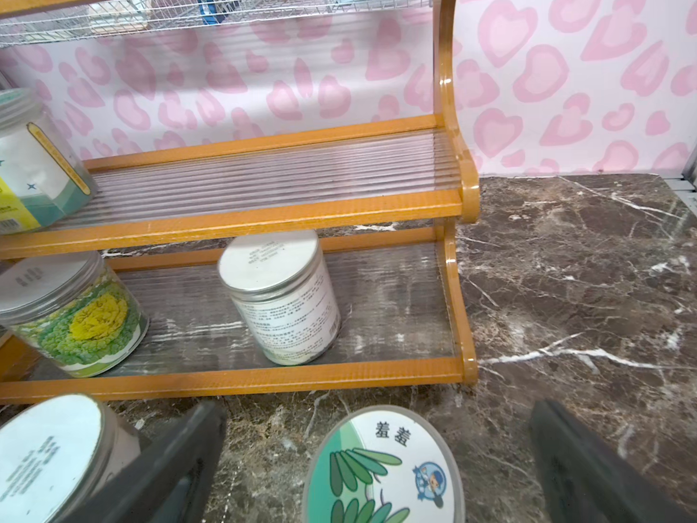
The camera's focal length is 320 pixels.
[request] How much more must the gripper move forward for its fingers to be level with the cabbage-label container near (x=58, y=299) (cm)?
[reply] Around 16.1 cm to go.
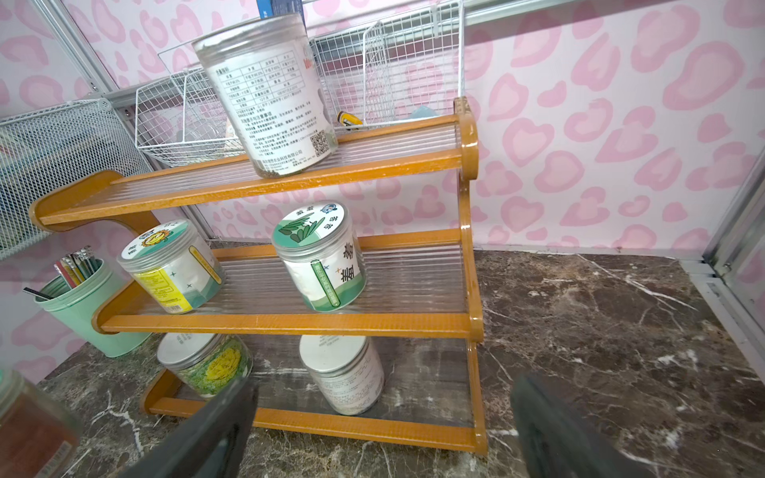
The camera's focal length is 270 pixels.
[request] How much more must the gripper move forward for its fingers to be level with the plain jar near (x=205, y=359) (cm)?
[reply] Around 19.1 cm to go.
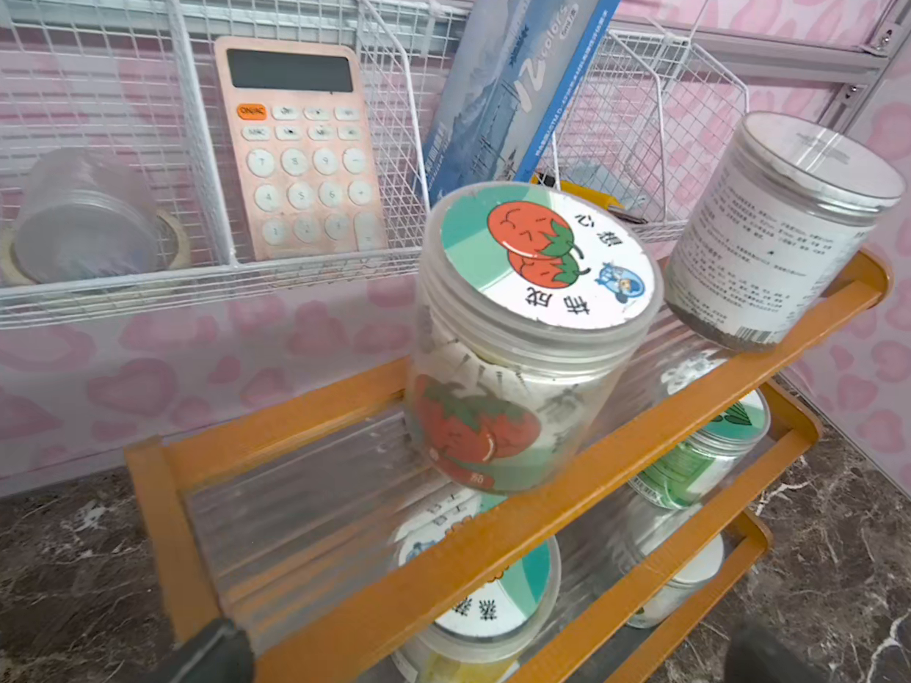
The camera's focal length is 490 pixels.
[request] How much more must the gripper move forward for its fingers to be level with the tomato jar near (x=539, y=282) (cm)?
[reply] Around 8.6 cm to go.
